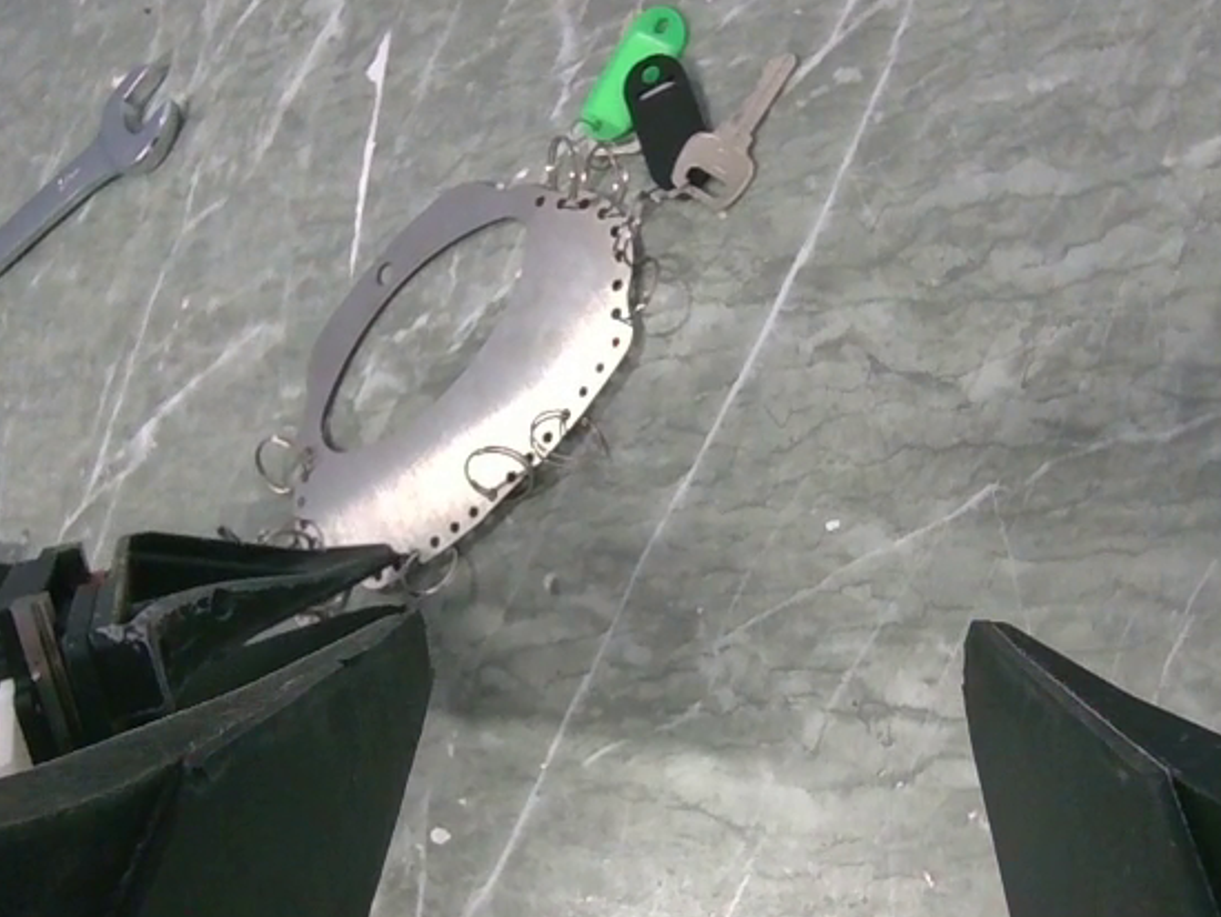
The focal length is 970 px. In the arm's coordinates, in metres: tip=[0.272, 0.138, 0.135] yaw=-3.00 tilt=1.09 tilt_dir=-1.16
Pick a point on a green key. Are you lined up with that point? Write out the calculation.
Green key: at (656, 36)
Where the gripper would land if lowered straight down: (927, 654)
Offset right in the image ~ -0.082 m
Offset up in the image ~ 0.204 m
Image right, in the arm's axes = (cos(yaw), sin(yaw)) = (cos(-3.00), sin(-3.00)) = (-0.990, -0.141)
Image up, in the arm's axes = (-sin(yaw), cos(yaw)) = (0.141, -0.990)
Move = offset right * image right + offset up * image up = -0.082 * (-0.990, -0.141) + 0.204 * (0.141, -0.990) = (0.110, -0.190) m
Target = tip + move = (0.272, 0.138) + (0.110, -0.190) = (0.382, -0.052) m
Distance to move = sqrt(0.110**2 + (-0.190)**2) = 0.220 m
Lined up (within 0.02 m)? 0.220 >= 0.02, so no
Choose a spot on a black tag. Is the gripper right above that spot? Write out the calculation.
Black tag: at (660, 96)
Where the gripper would land if lowered straight down: (927, 654)
Offset right in the image ~ -0.079 m
Offset up in the image ~ 0.179 m
Image right, in the arm's axes = (cos(yaw), sin(yaw)) = (cos(-3.00), sin(-3.00)) = (-0.990, -0.141)
Image up, in the arm's axes = (-sin(yaw), cos(yaw)) = (0.141, -0.990)
Move = offset right * image right + offset up * image up = -0.079 * (-0.990, -0.141) + 0.179 * (0.141, -0.990) = (0.103, -0.166) m
Target = tip + move = (0.272, 0.138) + (0.103, -0.166) = (0.375, -0.028) m
Distance to move = sqrt(0.103**2 + (-0.166)**2) = 0.195 m
Lined up (within 0.02 m)? 0.195 >= 0.02, so no
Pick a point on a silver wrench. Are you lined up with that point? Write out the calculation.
Silver wrench: at (132, 145)
Where the gripper would land if lowered straight down: (927, 654)
Offset right in the image ~ -0.358 m
Offset up in the image ~ 0.234 m
Image right, in the arm's axes = (cos(yaw), sin(yaw)) = (cos(-3.00), sin(-3.00)) = (-0.990, -0.141)
Image up, in the arm's axes = (-sin(yaw), cos(yaw)) = (0.141, -0.990)
Move = offset right * image right + offset up * image up = -0.358 * (-0.990, -0.141) + 0.234 * (0.141, -0.990) = (0.387, -0.181) m
Target = tip + move = (0.272, 0.138) + (0.387, -0.181) = (0.659, -0.043) m
Distance to move = sqrt(0.387**2 + (-0.181)**2) = 0.427 m
Lined up (within 0.02 m)? 0.427 >= 0.02, so no
